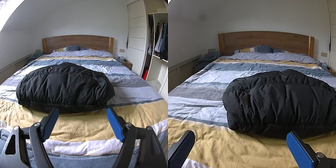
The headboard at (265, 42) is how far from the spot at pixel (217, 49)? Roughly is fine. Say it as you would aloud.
nine hundred nineteen millimetres
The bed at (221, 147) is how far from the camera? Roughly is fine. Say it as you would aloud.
three hundred millimetres
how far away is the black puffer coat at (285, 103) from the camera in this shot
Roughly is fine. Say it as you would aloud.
three hundred thirty-two millimetres
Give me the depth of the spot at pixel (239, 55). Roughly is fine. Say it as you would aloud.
one thousand six hundred eighty-four millimetres
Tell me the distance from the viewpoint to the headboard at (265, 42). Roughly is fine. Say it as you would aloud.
one thousand eight hundred sixty-nine millimetres
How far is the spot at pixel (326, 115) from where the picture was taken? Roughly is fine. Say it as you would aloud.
three hundred two millimetres
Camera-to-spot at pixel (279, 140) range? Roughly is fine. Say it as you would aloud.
three hundred thirty-one millimetres
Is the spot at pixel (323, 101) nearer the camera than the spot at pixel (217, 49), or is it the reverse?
the spot at pixel (323, 101)
